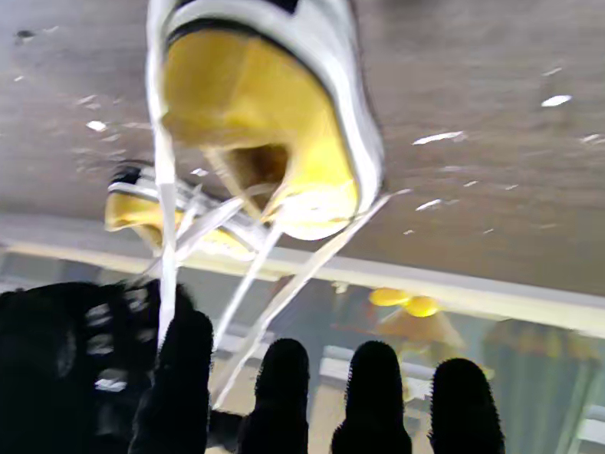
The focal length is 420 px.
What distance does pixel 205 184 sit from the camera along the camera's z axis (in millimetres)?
400

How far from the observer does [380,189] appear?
0.36 metres

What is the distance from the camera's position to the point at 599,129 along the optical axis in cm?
21.7

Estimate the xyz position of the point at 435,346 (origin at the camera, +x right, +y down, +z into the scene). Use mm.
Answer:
(172, 158, 560)

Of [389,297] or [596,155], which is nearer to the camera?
[596,155]

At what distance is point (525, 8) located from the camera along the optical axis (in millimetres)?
159

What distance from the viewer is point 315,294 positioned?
24.60 inches

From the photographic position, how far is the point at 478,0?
0.520 ft

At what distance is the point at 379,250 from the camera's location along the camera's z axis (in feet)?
1.82

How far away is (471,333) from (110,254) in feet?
2.08

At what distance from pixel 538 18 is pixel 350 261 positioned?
47.9 cm

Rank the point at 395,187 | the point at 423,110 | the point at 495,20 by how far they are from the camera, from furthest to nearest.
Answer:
1. the point at 395,187
2. the point at 423,110
3. the point at 495,20

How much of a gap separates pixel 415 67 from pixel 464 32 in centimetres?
2.7

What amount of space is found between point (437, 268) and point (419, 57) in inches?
16.18

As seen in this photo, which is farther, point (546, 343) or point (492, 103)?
point (546, 343)

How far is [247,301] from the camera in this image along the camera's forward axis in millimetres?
662

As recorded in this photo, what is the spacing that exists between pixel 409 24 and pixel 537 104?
7.7 cm

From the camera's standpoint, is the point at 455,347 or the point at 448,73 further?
the point at 455,347

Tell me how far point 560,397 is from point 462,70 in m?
0.47

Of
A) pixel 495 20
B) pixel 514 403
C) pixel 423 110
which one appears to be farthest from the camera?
pixel 514 403

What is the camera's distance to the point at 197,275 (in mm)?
705

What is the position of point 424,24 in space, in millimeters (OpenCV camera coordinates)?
(46, -77, 173)

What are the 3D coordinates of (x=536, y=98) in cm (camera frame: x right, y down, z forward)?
(10.3, -5.6, 20.3)
